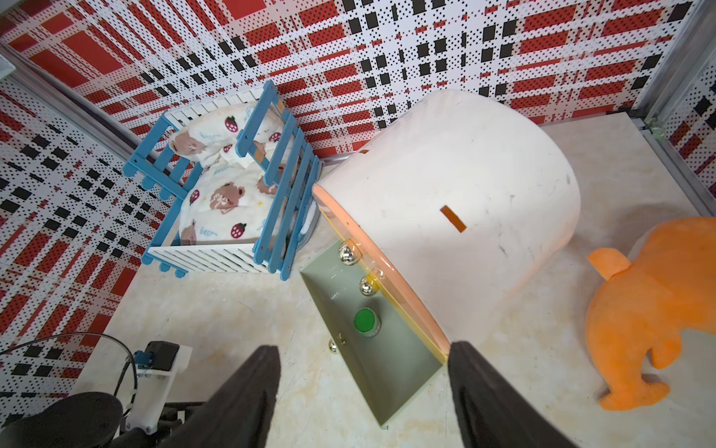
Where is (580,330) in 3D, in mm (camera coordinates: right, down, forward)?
(283, 132, 323)

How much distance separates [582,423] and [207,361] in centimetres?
56.0

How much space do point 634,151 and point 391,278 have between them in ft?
1.692

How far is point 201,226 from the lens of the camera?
522 mm

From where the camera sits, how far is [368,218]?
0.645ft

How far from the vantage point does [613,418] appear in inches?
10.86

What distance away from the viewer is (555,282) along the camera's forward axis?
358 millimetres

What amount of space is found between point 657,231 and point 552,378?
0.201 metres

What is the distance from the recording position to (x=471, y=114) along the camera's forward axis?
0.750 feet

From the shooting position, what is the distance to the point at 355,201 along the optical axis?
0.208 meters

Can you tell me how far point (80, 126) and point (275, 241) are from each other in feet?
1.953

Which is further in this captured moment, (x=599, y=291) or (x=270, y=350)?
(x=599, y=291)

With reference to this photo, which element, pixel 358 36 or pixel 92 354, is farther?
pixel 92 354

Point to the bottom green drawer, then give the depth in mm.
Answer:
(391, 372), 359 mm

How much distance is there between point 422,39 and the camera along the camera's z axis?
0.447 m

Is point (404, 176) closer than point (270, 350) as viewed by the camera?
No

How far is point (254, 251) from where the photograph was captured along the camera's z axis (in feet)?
1.382

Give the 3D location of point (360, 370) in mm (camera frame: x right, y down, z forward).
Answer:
(0, 183, 326)
